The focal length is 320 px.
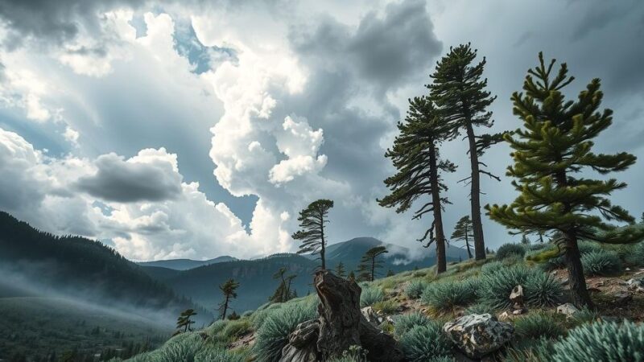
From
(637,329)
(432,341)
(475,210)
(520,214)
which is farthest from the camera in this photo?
(475,210)

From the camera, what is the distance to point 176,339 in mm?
13141

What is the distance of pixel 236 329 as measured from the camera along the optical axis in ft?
44.0

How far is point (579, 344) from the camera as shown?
12.5ft

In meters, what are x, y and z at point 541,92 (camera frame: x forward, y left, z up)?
(9.03, -6.23, 2.53)

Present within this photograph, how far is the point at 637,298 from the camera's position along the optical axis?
7.59 meters

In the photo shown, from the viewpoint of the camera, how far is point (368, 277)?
57438mm

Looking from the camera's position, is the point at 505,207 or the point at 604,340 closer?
the point at 604,340

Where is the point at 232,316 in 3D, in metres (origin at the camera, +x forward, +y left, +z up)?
(22.50, 6.35, -9.60)

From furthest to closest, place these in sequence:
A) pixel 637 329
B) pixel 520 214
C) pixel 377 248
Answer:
pixel 377 248 > pixel 520 214 > pixel 637 329

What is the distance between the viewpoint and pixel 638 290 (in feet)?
26.1

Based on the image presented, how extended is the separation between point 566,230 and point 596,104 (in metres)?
3.42

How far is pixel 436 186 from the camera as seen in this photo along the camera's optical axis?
787 inches

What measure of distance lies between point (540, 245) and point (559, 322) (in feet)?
40.4

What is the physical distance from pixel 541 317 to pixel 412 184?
14.7 m

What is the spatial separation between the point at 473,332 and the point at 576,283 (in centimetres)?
386

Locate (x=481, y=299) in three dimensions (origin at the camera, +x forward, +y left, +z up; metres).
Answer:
(8.88, -4.46, -3.31)

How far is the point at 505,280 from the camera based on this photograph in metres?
8.78

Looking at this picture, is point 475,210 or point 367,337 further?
point 475,210

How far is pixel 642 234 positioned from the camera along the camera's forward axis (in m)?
7.16

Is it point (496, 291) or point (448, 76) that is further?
point (448, 76)

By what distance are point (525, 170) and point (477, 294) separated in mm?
3819

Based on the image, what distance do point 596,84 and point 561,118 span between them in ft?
3.61
